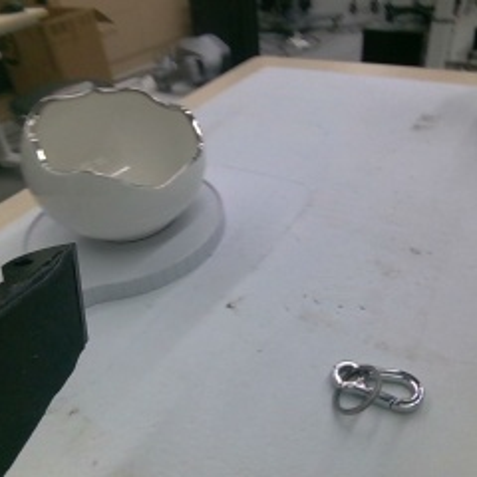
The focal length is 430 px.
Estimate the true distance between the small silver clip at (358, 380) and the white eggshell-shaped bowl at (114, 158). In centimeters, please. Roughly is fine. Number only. 27
